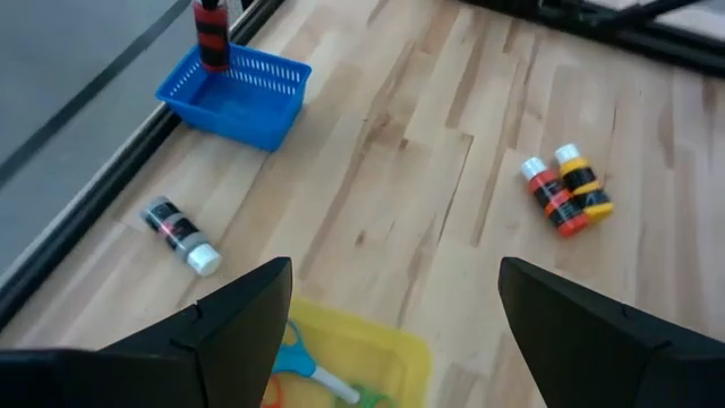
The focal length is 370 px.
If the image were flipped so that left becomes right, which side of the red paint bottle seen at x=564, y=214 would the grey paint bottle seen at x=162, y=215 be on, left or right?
right
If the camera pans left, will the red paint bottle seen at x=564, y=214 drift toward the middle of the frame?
no
